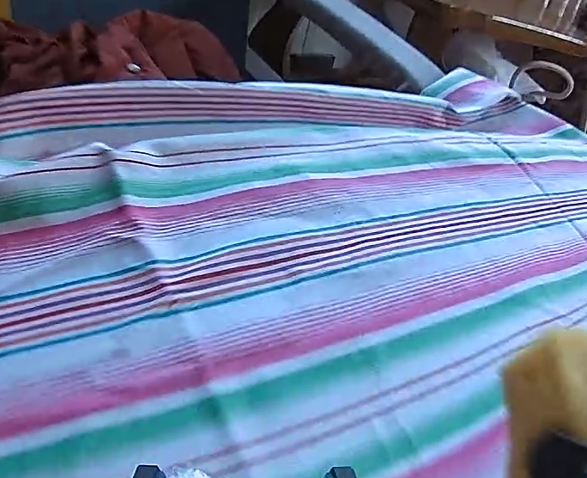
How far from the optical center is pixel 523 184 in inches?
16.35

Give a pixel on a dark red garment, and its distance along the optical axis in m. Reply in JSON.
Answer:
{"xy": [67, 58], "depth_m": 0.428}

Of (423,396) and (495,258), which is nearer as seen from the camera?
(423,396)

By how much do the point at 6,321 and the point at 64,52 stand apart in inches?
12.44

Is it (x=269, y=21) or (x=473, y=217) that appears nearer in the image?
(x=473, y=217)

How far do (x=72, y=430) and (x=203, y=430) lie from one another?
0.177ft

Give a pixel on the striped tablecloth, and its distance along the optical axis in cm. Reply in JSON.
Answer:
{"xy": [170, 273], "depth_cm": 25.3}

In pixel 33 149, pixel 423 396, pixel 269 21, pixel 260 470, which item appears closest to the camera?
pixel 260 470

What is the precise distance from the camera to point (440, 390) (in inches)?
9.61

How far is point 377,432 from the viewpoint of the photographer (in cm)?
21.9

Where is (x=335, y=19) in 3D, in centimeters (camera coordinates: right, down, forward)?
(5.7, -28.5, 64.0)

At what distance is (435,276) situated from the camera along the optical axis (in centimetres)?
30.2

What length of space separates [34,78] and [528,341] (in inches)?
16.89

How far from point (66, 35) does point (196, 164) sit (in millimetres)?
263

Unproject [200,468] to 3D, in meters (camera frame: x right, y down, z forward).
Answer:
(-0.036, 0.088, 0.189)

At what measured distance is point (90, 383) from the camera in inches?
7.99

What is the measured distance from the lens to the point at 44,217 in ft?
0.83

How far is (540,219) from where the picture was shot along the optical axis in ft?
1.26

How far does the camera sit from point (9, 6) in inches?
24.30
